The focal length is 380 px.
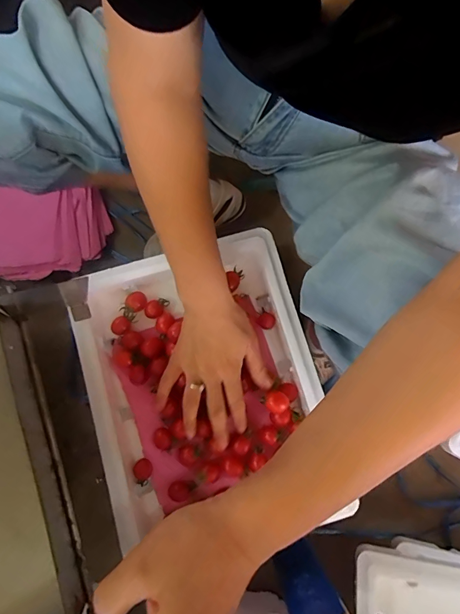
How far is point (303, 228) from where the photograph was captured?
437 millimetres

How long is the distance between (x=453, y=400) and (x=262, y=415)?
10.92 inches

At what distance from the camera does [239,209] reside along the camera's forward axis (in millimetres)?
717

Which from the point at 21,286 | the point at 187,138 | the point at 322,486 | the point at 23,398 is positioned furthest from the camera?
the point at 21,286

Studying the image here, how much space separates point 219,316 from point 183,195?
0.132m

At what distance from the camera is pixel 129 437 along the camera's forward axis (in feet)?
1.523

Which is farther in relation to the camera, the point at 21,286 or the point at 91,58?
the point at 21,286

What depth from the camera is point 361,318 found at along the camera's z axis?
0.344m

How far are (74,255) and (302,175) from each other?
1.670 ft

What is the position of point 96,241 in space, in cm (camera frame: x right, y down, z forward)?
(-27.3, -13.3, 77.1)

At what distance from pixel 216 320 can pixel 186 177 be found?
15.0 centimetres

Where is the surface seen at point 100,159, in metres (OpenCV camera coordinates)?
(-0.171, -0.193, 0.497)

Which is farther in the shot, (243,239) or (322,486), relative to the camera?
(243,239)

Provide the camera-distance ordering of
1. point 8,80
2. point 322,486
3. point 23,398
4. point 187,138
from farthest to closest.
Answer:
1. point 8,80
2. point 23,398
3. point 187,138
4. point 322,486

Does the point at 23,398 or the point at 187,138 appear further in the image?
the point at 23,398

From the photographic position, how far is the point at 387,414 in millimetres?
235

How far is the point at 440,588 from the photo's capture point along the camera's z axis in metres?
0.489

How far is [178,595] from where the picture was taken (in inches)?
7.85

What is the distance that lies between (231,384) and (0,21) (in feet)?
3.226

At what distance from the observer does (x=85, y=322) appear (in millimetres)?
437

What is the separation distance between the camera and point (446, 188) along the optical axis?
1.176ft

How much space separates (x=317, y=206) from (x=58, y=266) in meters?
0.541

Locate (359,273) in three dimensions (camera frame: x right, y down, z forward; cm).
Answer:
(12.1, -3.1, 35.3)
